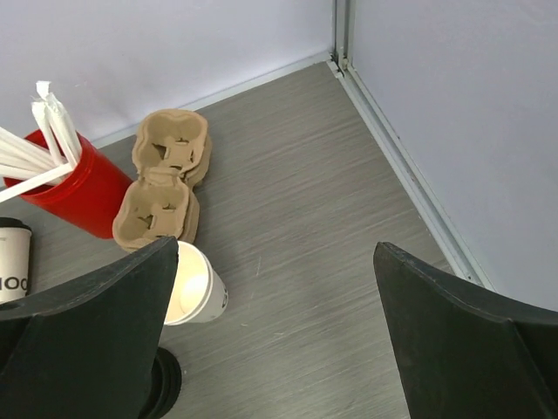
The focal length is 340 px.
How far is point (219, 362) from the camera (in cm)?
43.9
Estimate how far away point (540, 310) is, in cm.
7.7
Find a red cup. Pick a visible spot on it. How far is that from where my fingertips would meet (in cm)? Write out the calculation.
Where the fingertips would meet: pixel (273, 250), depth ≈ 14.9 cm
Red cup: pixel (88, 198), depth ≈ 44.1 cm
Forward = object depth − fingertip depth = 44.1 − 14.9 = 29.2 cm
Right of the fingertips ≈ -24.7 cm
Down from the fingertips ≈ -3.2 cm
Straight-line distance = √(forward² + right² + down²) = √(29.2² + (-24.7)² + (-3.2)²) = 38.4 cm
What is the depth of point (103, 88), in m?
0.558
